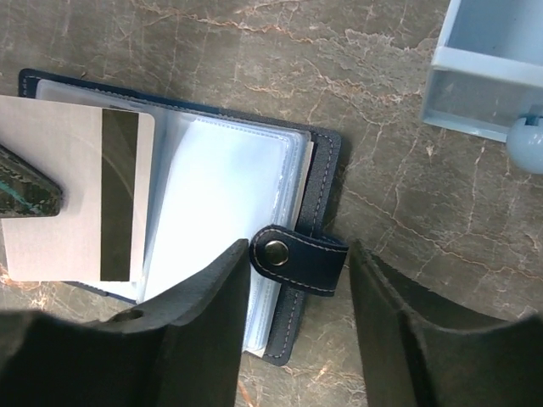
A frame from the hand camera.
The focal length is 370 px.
Question: Please report how much more distance separates the camera from pixel <475, 286> than from pixel <456, 97>.
Answer: 4.6 cm

Question: is pixel <122, 209> more distant from the lens than pixel <10, 64>
Answer: no

Question: What is the depth separation between pixel <390, 331> and pixel <435, 26>, the farther of the two?
Answer: 6.5 cm

